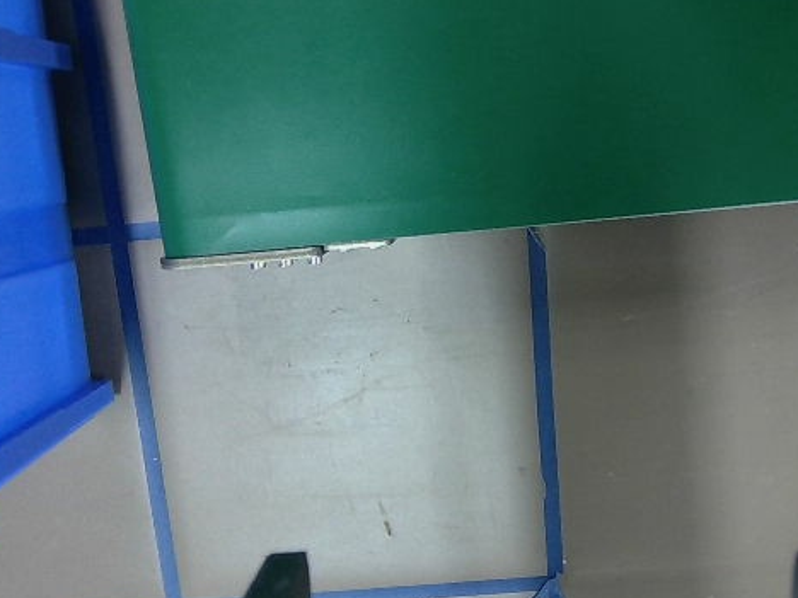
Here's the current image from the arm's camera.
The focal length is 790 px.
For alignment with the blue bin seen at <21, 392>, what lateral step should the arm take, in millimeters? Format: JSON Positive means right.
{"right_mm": -251}

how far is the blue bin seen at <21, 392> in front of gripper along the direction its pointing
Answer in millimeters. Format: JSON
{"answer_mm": 229}

